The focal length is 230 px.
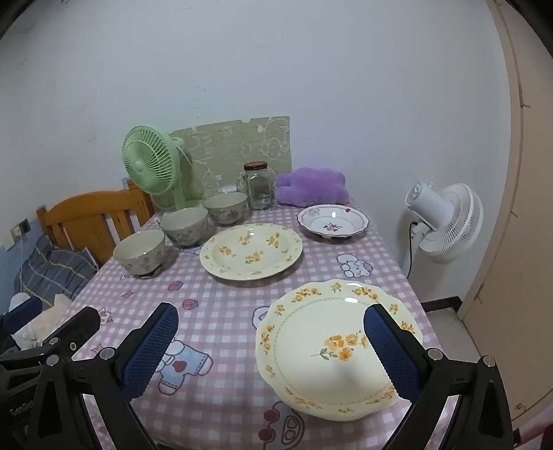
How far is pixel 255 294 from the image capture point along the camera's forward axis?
36.6 centimetres

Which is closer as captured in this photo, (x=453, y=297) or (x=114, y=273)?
(x=114, y=273)

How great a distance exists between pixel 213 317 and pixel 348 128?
26.49 inches

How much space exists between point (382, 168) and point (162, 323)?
2.642ft

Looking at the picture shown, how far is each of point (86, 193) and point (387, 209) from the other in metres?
1.296

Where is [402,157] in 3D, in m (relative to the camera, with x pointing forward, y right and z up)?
(0.698, 0.457, 0.252)

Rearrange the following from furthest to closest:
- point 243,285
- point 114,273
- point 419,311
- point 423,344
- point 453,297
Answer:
1. point 453,297
2. point 114,273
3. point 243,285
4. point 419,311
5. point 423,344

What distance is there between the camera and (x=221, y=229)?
0.594 meters

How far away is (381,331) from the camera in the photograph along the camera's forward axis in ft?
0.287

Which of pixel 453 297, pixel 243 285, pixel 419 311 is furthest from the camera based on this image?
pixel 453 297

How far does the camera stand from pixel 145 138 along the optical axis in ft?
1.591

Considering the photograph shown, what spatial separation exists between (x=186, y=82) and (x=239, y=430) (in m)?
0.874

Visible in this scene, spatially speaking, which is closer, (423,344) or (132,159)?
(423,344)

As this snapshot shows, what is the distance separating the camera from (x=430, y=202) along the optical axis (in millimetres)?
565

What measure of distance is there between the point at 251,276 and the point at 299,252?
0.343ft

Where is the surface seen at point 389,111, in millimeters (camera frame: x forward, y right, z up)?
(632, 387, 396)

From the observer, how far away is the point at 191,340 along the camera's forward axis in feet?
0.922

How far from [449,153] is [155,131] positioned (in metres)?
1.017

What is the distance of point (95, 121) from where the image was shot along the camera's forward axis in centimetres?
63.4

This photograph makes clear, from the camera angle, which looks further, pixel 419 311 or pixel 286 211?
pixel 286 211

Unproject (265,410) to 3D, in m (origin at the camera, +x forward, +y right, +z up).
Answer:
(0.187, -0.011, -0.205)

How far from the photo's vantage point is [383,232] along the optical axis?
83.1cm

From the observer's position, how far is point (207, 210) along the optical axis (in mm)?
563
